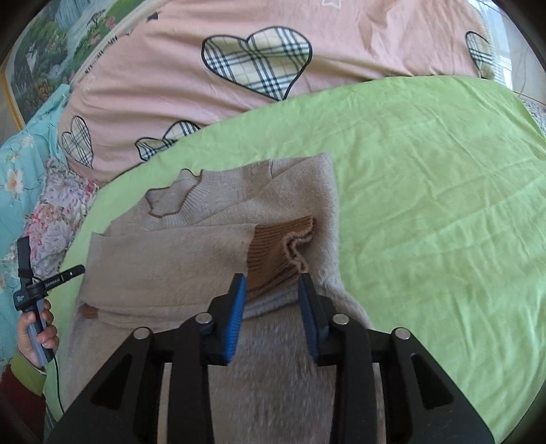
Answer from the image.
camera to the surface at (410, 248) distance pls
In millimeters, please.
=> About 144 millimeters.
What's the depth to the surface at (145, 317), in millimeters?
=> About 185 millimeters.
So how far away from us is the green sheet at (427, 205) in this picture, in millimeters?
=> About 158 millimeters.
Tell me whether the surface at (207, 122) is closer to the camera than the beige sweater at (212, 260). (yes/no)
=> No.
